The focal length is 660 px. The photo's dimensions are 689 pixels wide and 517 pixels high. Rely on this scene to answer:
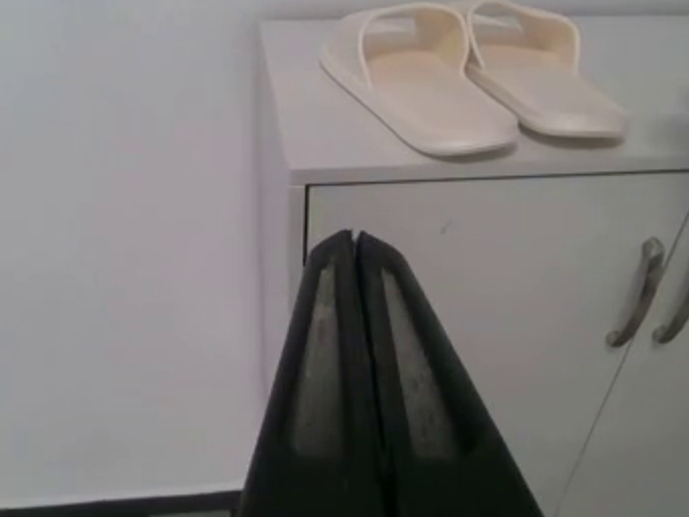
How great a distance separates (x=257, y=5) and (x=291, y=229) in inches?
11.58

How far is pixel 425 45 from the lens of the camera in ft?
1.400

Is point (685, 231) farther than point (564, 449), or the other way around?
point (564, 449)

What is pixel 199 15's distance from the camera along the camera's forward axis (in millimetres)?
548

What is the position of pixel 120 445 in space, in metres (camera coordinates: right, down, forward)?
(-0.286, 0.238, 0.813)

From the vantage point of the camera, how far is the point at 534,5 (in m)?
0.604

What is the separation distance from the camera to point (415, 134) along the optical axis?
0.351 meters

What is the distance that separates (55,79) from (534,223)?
41.4cm

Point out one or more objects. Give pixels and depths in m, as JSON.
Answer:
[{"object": "cabinet", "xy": [465, 275], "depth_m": 0.395}, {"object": "white slippers", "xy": [475, 75], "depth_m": 0.416}, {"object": "handles", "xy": [641, 295], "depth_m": 0.427}]

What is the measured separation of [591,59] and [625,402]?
0.841ft

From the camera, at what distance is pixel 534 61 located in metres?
0.432

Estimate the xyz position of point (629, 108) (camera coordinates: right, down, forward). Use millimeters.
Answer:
(176, -93, 423)

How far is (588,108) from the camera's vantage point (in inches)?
14.86

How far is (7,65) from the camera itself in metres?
0.537

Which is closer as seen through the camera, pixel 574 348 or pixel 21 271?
pixel 574 348

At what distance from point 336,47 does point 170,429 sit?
1.861 feet

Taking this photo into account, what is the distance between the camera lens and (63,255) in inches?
25.28

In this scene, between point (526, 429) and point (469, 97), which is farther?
point (526, 429)
